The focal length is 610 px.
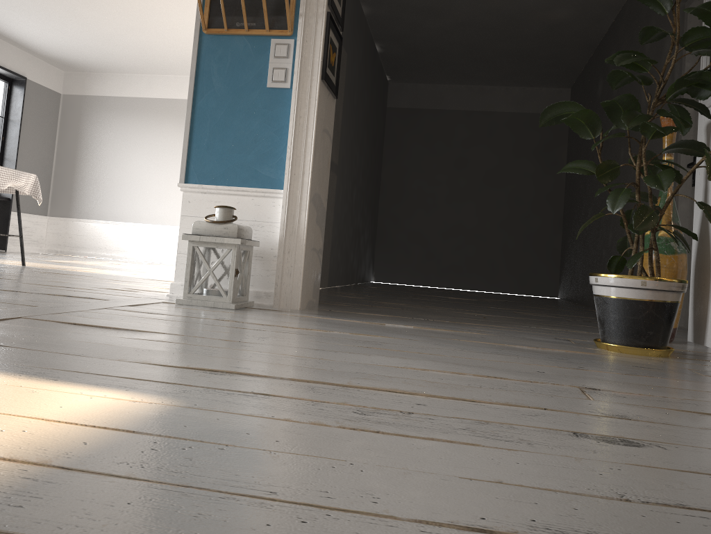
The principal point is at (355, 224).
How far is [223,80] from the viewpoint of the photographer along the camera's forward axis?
3.25 metres

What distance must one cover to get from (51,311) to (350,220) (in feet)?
15.9

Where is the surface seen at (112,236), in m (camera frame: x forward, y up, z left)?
(9.78, -0.18, 3.88)

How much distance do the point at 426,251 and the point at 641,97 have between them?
14.0 ft

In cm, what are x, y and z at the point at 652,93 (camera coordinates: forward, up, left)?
(489, 105, -236)

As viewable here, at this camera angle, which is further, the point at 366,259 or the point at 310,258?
the point at 366,259

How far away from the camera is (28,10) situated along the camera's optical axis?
7530 millimetres

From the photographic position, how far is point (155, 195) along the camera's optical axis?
31.9 ft

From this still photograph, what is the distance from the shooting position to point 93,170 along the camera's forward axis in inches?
391

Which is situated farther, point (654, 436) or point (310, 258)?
point (310, 258)

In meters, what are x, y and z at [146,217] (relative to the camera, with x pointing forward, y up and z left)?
(9.72, 0.12, 3.31)

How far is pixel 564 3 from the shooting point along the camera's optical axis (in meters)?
6.12

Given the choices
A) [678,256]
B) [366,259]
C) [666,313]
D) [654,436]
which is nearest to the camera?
[654,436]

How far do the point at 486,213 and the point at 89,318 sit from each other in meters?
7.39

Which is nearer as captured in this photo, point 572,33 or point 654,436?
point 654,436

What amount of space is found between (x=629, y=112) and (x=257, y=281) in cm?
188

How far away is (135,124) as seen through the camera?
987cm

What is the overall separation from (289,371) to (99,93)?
32.3ft

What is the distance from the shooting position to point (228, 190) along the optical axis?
317 cm

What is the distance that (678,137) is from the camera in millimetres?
4347

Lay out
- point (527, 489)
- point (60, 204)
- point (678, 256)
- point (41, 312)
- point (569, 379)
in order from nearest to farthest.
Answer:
point (527, 489) < point (569, 379) < point (41, 312) < point (678, 256) < point (60, 204)

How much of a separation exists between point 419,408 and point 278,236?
2079 mm

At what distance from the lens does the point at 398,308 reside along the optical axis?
378 centimetres
